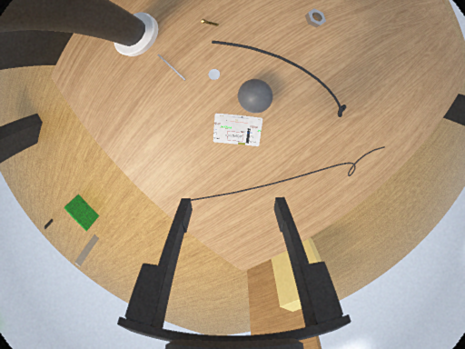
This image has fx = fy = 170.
To line the hand up with the coin, how far left or right, and how far up or down? Answer in a sentence.
You point straight at the coin after moving 3.2cm to the left and 13.1cm up.
Should the gripper go up or down in the onboard camera view so it's aimed squarely at the bolt? Answer in a sentence.
Going by the hand-eye camera, the hand must shift toward the bolt up.
I need to know whether the driver bit is less than 10cm from the hand's fingertips. Reply YES or NO.
NO
Lateral offset direction of the bolt relative to the TCP: left or right? Answer in a sentence.
Compared with the jaws, the bolt is off to the left.
